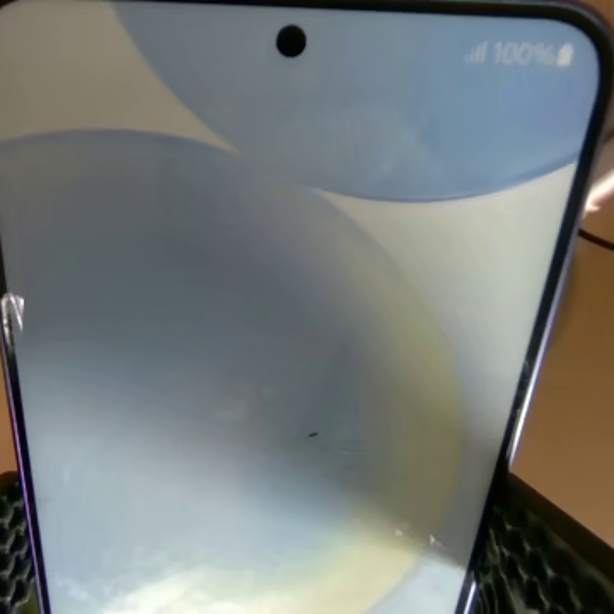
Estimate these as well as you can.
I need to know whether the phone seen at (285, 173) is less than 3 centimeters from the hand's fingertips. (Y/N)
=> N
